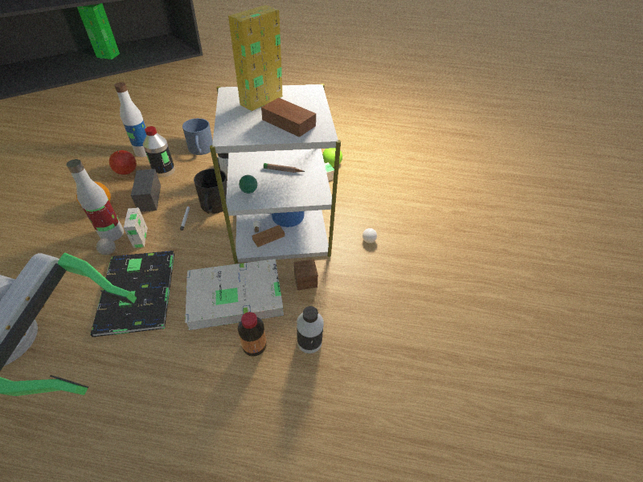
How far away does the spot at pixel (x=293, y=140) sit from the point where this was shot? Roughly is fine.
Answer: ~0.7 meters
The book @ (x=232, y=293) further away than the bottle @ (x=132, y=120)?
Answer: no
I'd like the distance from the camera to the mug @ (x=210, y=194). Roughly is fine.
Answer: ~1.0 meters
Distance from camera to the spot at pixel (x=39, y=107): does it exceed 2 meters?
Answer: no
What is the depth value of the spot at pixel (x=414, y=164)? Roughly is fine.
Answer: ~1.3 meters
distance from camera to the spot at pixel (x=252, y=254)? Roughly is fine.
Answer: ~1.0 meters
Depth-wise, the spot at pixel (x=415, y=51) or the spot at pixel (x=222, y=81): which comes first?
Answer: the spot at pixel (x=222, y=81)
What distance is the spot at pixel (x=23, y=103) from the camera at? Roughly is fine.
Answer: ~1.5 meters
